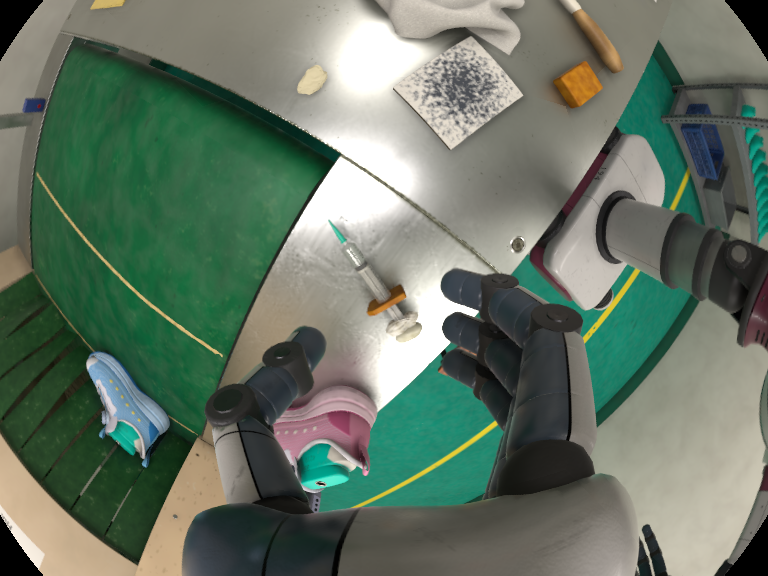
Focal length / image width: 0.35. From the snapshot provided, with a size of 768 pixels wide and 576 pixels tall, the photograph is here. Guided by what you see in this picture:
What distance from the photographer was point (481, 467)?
1.823 m

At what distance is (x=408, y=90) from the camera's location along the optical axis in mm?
209

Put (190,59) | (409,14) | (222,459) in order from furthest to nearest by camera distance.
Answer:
(190,59), (409,14), (222,459)

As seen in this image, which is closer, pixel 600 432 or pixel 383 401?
pixel 383 401

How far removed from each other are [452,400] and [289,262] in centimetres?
144.9

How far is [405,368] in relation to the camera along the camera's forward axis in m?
0.341

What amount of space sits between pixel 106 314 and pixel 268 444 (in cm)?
56.7

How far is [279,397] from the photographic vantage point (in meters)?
0.093

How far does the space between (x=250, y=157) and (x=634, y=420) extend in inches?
104.68

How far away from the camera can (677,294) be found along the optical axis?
3.967 ft

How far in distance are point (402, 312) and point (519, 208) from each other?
0.585 ft

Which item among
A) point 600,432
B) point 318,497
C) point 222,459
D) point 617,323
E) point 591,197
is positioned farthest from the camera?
point 600,432

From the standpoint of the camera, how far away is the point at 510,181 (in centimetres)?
24.9

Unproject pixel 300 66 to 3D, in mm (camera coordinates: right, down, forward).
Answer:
(-85, -225, 199)

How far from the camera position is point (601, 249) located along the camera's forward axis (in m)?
0.513

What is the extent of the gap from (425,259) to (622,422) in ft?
8.062

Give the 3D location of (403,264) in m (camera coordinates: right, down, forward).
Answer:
(0.021, -0.025, 0.285)

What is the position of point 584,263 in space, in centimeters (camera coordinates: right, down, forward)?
(49.9, -6.1, 53.8)

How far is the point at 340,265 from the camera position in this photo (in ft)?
0.936

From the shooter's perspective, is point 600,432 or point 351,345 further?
point 600,432

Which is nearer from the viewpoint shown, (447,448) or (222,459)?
(222,459)

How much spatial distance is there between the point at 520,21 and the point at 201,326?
0.576 meters

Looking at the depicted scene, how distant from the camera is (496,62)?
7.52 inches
